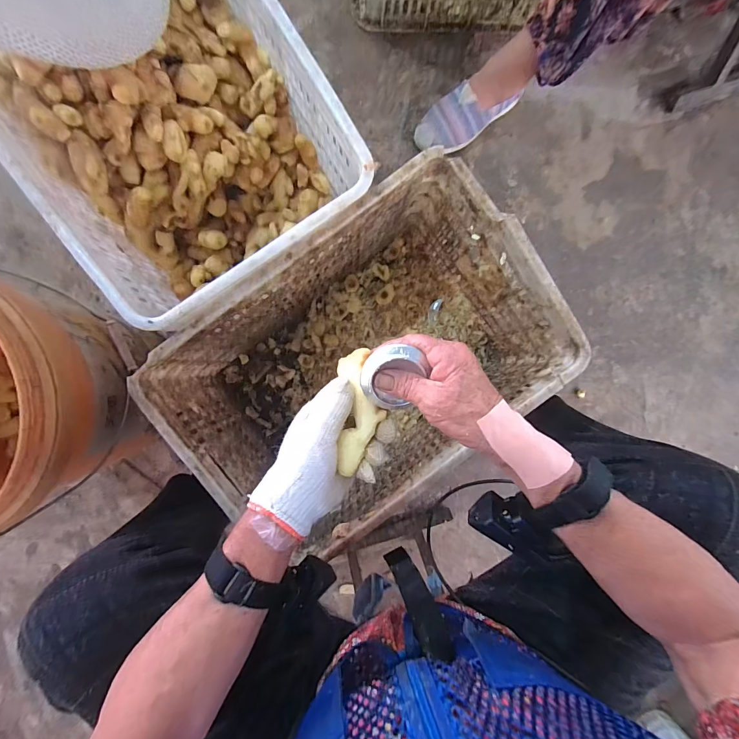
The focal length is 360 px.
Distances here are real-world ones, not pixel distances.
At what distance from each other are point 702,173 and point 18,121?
1.23 metres

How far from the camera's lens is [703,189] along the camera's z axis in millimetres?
794

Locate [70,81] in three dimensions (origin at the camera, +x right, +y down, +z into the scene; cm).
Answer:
(-38.8, -37.2, 47.8)

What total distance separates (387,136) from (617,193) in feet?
1.64

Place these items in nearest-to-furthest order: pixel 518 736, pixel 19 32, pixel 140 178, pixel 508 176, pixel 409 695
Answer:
pixel 518 736 → pixel 409 695 → pixel 19 32 → pixel 140 178 → pixel 508 176

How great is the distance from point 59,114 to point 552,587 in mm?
809

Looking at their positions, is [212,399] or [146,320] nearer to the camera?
[146,320]

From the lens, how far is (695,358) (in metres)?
0.81

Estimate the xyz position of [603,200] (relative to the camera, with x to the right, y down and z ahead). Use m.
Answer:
(0.495, -0.357, 0.782)

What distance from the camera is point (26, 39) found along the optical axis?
1.223 feet

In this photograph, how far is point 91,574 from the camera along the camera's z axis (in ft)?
0.99

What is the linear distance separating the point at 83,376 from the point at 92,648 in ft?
0.99

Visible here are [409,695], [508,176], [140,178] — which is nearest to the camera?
[409,695]

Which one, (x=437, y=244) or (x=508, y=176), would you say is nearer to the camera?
(x=437, y=244)

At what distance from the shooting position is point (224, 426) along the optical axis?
23.22 inches

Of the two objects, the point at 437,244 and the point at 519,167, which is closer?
the point at 437,244

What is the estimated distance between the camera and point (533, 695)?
249 millimetres

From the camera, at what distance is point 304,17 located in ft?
2.40

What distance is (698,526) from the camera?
28.7cm

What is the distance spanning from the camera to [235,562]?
0.28 meters

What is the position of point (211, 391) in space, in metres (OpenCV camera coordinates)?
(-0.286, 0.040, 0.647)

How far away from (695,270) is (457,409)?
867 millimetres

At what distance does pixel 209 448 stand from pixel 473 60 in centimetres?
89.1
